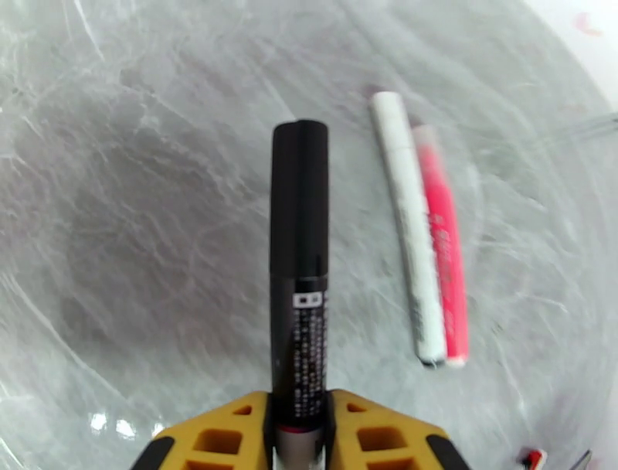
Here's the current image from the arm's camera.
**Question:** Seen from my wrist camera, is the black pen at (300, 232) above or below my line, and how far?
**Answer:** The up/down move of the end effector in its own frame that lines it up with the black pen at (300, 232) is 0.052 m up.

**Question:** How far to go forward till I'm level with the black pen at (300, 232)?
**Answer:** The approach-axis offset between the TCP and the black pen at (300, 232) is 0.010 m.

